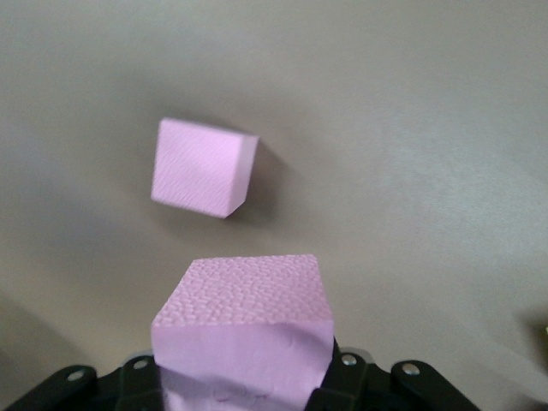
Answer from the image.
Any idea how far the point at [91, 278] is from the pink block at [244, 329] (mm)? No need to be exact. Number only.
302

Estimate how far from the lens the pink block at [244, 329] is. In mm, please. No need to be exact. Number only.
108

What distance separates the point at [294, 217] from the camera (mm)? No need to be exact. Number only.
298

In this picture, how far from the camera is the point at [91, 278] (mm)? No need to be exact. Number only.
345

Looking at this photo, what's the depth of the point at [121, 171] (mm)? No need to be exact. Number only.
313

